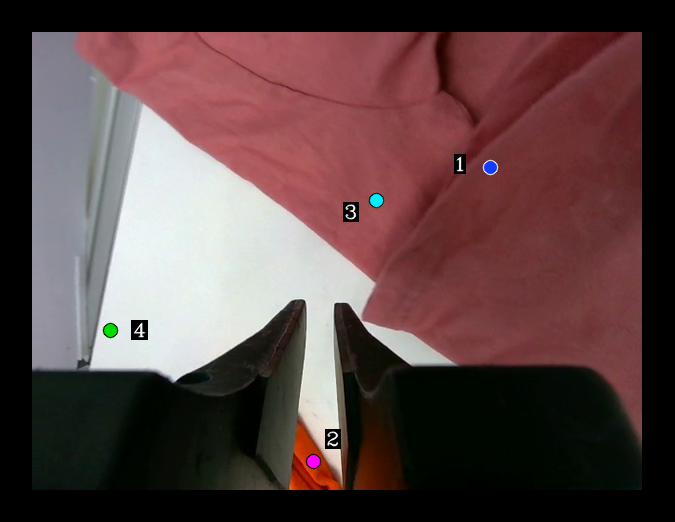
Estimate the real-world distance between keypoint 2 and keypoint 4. About 27.5 cm.
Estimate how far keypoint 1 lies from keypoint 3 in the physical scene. About 6.1 cm.
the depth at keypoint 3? About 20.1 cm.
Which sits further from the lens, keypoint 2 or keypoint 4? Keypoint 4.
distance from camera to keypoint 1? About 16.1 cm.
